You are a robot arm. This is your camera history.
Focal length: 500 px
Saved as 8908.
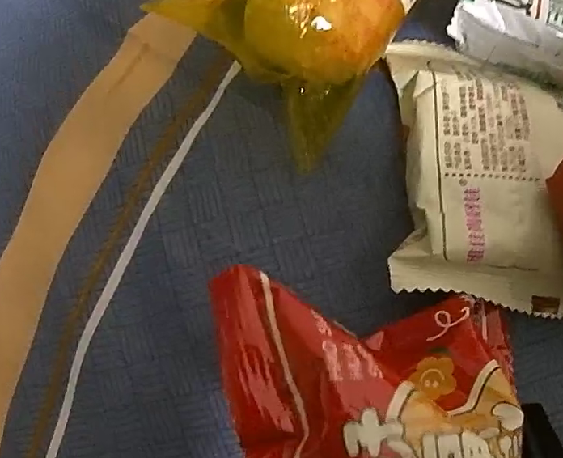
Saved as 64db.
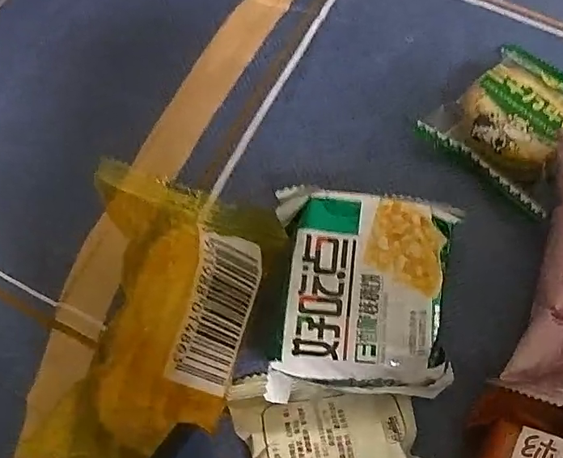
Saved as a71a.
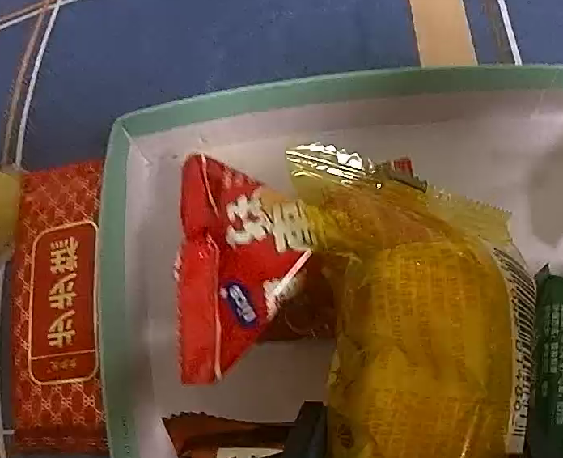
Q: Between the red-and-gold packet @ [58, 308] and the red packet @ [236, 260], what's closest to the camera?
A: Looks like the red packet.
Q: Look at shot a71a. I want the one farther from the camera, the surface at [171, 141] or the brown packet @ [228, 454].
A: That would be the surface at [171, 141].
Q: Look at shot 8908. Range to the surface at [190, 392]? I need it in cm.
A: Approximately 13.2 centimetres.
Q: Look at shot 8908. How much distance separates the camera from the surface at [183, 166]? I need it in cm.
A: Maybe 14.7 centimetres.
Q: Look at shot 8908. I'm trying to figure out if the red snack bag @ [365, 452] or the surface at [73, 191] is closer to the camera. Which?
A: I'd say the red snack bag @ [365, 452].
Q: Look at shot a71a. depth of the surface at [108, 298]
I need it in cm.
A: 15.4 centimetres from the camera.
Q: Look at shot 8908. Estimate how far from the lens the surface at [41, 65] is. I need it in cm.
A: 16.3 centimetres.
